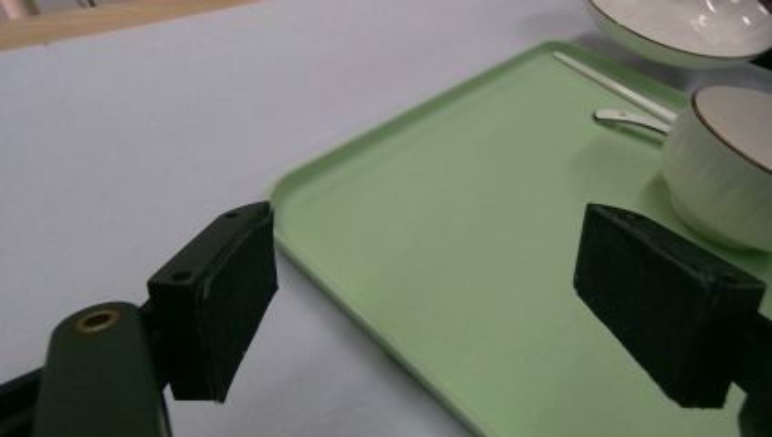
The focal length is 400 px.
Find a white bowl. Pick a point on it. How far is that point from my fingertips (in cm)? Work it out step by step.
Where the fingertips would meet: at (421, 225), depth ≈ 11.2 cm
White bowl: at (716, 152), depth ≈ 21.4 cm
Ahead = object depth − fingertip depth = 21.4 − 11.2 = 10.2 cm
Right of the fingertips ≈ 17.1 cm
Down from the fingertips ≈ -3.8 cm
Straight-line distance = √(ahead² + right² + down²) = √(10.2² + 17.1² + (-3.8)²) = 20.3 cm
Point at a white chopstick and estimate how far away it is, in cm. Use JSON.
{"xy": [654, 108], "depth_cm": 35.5}
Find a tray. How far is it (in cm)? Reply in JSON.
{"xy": [430, 215], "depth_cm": 22.8}
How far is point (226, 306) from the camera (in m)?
0.07
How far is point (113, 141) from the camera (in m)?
0.23
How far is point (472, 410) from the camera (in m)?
0.16
